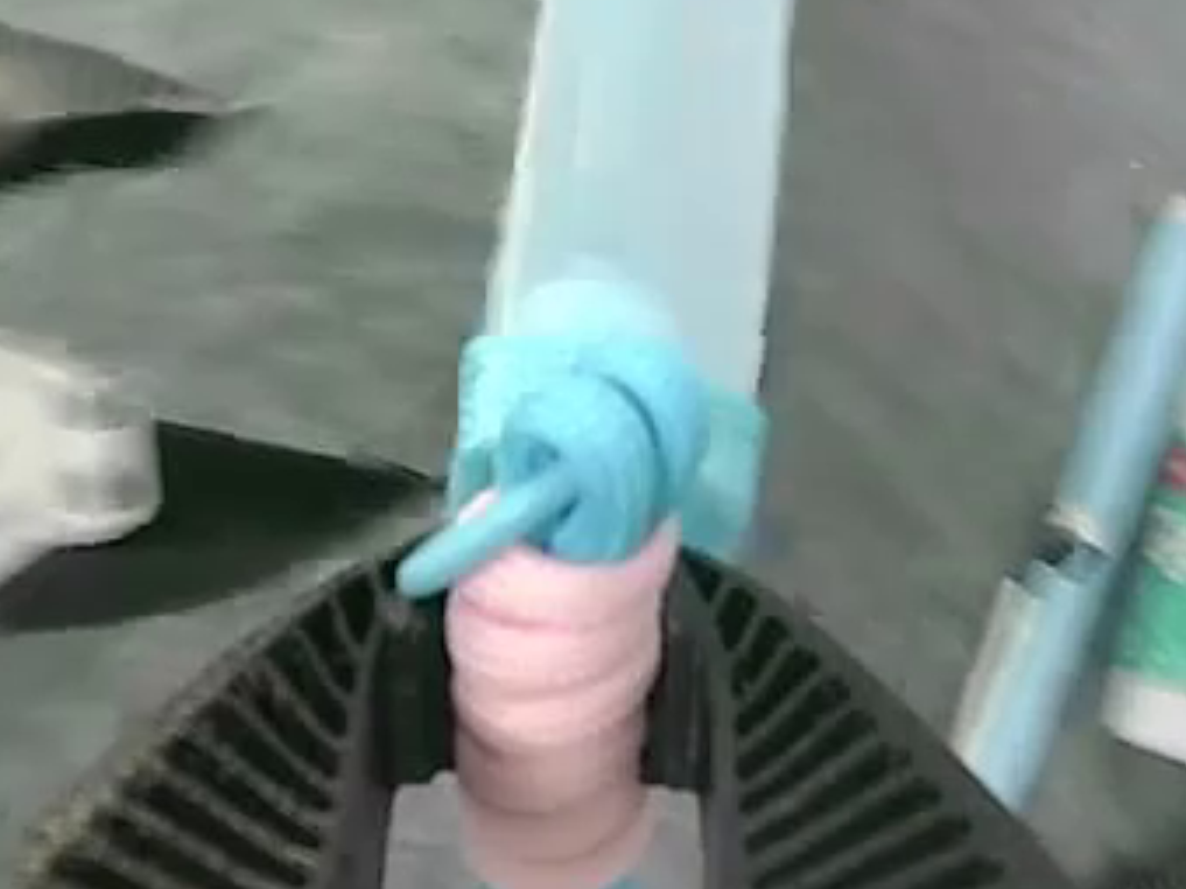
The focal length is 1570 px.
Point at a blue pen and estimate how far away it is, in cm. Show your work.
Position in the image: (1051, 607)
Edge pixels: (1058, 487), (1139, 519)
Size in pixels = √((1139 − 1058)² + (519 − 487)²) = 87 px
True size ≈ 1.8 cm
Depth = focal length × true size / size in pixels = 1570 × 1.8 / 87 = 32.5 cm
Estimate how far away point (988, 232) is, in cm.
32.8
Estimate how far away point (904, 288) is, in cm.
32.4
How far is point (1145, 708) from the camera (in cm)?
31.1
